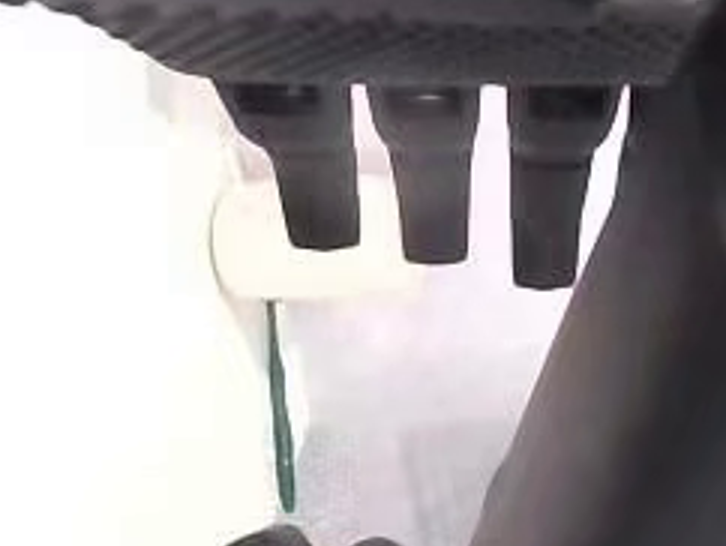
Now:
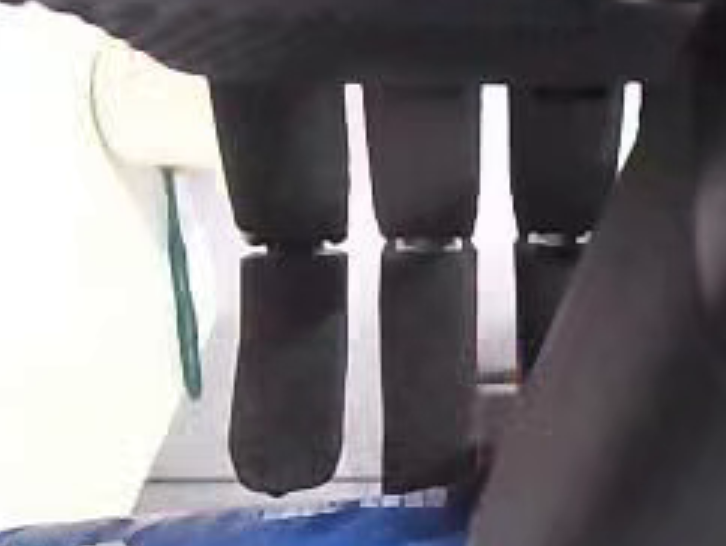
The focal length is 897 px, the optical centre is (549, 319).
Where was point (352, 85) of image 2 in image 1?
on the gripper
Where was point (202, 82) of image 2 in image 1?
on the gripper
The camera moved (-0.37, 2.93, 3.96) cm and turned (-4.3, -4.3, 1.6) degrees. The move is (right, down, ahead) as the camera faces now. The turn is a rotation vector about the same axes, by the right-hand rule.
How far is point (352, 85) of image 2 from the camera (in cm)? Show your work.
Match in image 1: it moves with the camera, so can't triangulate
Depth ≈ 5.1 cm
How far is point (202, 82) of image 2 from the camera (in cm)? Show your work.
Match in image 1: it moves with the camera, so can't triangulate
Depth ≈ 5.0 cm
